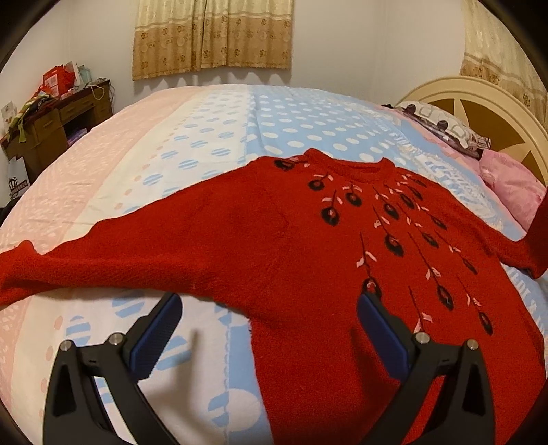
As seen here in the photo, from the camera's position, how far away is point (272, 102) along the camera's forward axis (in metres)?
0.578

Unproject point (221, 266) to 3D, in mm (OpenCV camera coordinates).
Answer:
(-36, 25, 158)

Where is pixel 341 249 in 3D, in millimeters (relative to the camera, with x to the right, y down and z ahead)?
(67, 14, 183)

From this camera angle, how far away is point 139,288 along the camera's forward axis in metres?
0.142

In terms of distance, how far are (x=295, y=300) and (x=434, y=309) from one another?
0.423 feet

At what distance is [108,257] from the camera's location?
0.494 feet

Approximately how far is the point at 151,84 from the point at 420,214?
7.612 feet

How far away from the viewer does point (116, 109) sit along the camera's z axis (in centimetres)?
150.8

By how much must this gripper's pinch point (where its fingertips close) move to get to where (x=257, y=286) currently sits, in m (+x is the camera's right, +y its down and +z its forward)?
(-0.008, 0.004, 0.020)

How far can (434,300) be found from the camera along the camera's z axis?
0.460 ft

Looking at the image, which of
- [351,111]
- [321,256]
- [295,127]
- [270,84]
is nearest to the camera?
[321,256]

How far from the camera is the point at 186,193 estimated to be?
0.228 metres

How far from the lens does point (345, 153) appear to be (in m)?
0.348

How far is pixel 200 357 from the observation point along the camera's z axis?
0.377 ft

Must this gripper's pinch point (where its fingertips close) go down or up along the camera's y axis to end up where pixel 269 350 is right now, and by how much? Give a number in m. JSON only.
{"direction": "down", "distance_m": 0.039}

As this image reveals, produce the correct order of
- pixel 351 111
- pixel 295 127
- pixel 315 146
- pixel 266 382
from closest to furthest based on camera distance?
pixel 266 382
pixel 315 146
pixel 295 127
pixel 351 111

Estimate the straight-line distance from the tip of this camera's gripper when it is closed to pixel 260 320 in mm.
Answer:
25

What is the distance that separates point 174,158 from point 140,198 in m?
0.106

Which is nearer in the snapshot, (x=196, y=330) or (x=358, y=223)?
(x=196, y=330)

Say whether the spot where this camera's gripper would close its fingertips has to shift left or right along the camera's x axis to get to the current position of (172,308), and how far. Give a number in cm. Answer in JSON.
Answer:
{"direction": "left", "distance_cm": 5.0}

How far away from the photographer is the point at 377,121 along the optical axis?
0.589 m

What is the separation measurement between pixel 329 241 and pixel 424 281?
0.347 ft

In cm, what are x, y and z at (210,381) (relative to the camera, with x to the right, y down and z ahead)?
(-3.6, 9.2, 10.4)

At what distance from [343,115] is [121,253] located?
689mm

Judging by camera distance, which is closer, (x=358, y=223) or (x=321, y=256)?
(x=321, y=256)

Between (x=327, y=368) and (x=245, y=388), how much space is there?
0.053m

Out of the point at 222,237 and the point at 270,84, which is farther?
the point at 270,84
